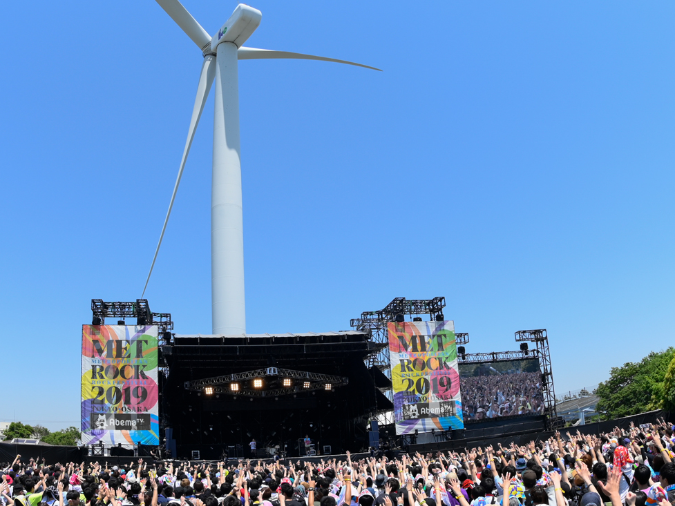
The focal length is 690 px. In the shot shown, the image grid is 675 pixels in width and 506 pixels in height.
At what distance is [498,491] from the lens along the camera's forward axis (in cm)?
843

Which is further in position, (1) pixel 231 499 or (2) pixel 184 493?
(2) pixel 184 493

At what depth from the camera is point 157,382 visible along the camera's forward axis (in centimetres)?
3083

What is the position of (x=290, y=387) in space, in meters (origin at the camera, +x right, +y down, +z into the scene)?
(-2.57, 7.30, 36.73)

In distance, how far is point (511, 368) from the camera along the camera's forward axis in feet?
150

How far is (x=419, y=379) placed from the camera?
110 ft

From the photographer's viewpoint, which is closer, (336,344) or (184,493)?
(184,493)

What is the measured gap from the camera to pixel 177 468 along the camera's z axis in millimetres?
24289

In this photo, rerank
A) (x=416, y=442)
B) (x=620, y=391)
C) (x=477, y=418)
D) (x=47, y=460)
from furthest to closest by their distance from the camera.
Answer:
1. (x=620, y=391)
2. (x=477, y=418)
3. (x=416, y=442)
4. (x=47, y=460)

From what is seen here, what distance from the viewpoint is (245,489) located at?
42.0 feet

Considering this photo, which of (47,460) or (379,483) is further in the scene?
(47,460)

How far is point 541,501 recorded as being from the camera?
6208mm

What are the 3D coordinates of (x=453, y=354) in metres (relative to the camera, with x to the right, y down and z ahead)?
(5.66, 5.06, 34.27)

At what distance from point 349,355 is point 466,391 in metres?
16.2

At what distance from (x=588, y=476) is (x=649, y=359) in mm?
65583

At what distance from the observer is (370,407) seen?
38.4 metres

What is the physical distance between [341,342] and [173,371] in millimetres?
9103

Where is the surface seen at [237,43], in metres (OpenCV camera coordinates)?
(-6.16, -12.70, 42.11)

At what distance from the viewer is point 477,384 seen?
47.8m

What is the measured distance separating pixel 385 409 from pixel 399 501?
3007 centimetres

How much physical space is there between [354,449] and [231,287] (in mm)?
11526

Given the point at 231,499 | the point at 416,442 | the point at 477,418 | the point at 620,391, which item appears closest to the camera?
the point at 231,499

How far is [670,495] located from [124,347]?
26715 millimetres
